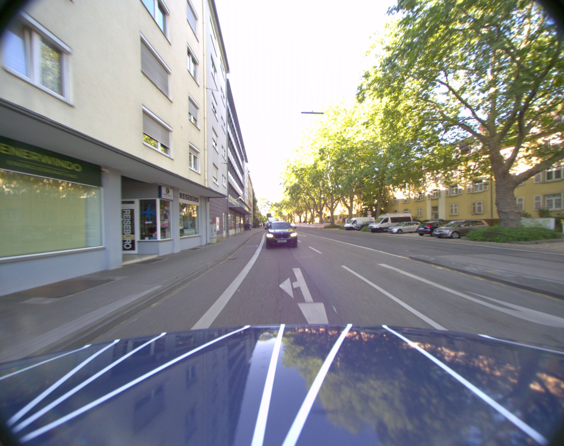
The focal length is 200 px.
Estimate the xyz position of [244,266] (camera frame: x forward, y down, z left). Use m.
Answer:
(7.96, 1.66, 1.56)

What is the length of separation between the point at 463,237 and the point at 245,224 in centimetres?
3266

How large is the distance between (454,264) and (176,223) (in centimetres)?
1161

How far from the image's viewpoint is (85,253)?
5.58 meters

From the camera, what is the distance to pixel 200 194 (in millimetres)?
11043

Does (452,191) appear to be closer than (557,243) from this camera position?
No

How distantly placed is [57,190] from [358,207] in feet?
206

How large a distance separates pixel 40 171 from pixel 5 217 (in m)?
1.21

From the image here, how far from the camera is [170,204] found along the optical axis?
9357 millimetres

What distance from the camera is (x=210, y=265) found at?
776cm

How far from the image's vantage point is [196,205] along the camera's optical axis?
1194 centimetres

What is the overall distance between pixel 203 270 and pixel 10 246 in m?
4.32

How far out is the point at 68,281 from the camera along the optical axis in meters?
5.11

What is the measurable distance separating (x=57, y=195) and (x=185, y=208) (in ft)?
24.7

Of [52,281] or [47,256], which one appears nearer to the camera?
[52,281]

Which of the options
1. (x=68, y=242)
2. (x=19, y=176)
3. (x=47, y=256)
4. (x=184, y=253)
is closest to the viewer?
(x=19, y=176)

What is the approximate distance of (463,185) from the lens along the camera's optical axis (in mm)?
28992

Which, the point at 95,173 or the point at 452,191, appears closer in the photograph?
the point at 95,173

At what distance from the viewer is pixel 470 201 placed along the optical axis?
92.1 ft

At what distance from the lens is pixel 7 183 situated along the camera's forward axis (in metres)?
4.45

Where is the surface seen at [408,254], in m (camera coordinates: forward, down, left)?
(9.18, 1.37, -5.80)

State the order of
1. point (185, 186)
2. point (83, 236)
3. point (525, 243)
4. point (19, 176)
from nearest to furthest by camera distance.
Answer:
point (19, 176)
point (83, 236)
point (185, 186)
point (525, 243)

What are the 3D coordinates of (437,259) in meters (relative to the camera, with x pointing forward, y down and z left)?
(8.01, 1.39, -6.24)
